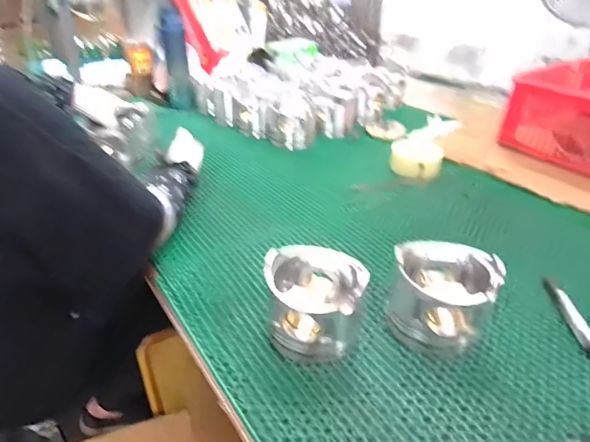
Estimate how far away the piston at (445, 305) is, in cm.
52.8
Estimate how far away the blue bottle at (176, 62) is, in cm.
127.0
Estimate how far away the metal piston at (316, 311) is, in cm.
51.5
